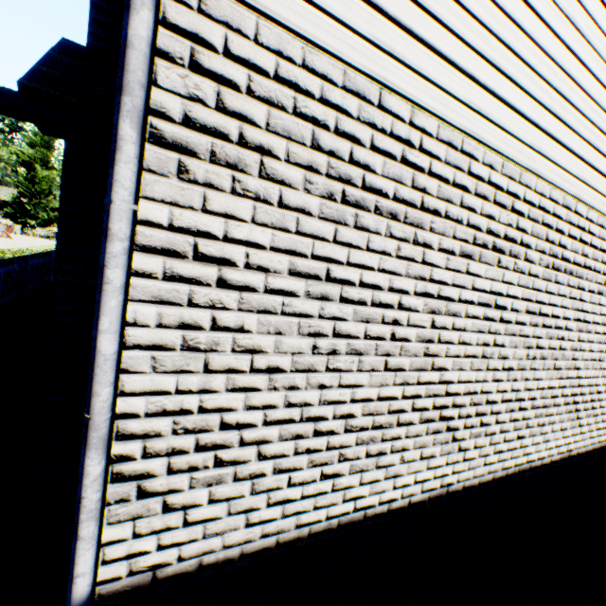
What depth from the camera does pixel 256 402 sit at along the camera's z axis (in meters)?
1.80

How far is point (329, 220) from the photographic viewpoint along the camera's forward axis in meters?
1.79

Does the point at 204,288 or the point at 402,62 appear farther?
the point at 402,62

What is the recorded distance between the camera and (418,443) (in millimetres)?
2580

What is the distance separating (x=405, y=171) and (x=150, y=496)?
2428mm

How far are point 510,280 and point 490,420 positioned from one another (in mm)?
1416

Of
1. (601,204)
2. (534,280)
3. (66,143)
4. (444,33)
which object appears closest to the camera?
(444,33)

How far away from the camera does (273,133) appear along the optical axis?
155 centimetres

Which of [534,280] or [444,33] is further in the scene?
[534,280]

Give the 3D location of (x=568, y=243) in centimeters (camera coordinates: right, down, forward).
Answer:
(269, -60, 307)

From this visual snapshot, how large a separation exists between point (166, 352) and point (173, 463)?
0.63 metres

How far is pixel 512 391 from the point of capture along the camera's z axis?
10.3 feet

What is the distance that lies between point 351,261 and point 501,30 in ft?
6.46

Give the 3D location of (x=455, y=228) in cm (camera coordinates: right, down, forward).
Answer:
(115, -56, 229)

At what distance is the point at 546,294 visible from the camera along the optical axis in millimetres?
3070

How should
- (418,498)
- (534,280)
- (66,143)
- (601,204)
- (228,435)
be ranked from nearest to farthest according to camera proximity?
(228,435) → (66,143) → (418,498) → (534,280) → (601,204)

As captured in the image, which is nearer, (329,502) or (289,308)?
(289,308)

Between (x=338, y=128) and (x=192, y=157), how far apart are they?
830 millimetres

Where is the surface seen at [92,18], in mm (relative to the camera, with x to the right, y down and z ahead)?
(-1877, -2535, 2699)

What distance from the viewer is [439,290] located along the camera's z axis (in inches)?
92.0

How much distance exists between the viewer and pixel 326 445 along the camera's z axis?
2.11m

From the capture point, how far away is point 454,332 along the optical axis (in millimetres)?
2514

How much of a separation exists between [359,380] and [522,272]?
76.3 inches
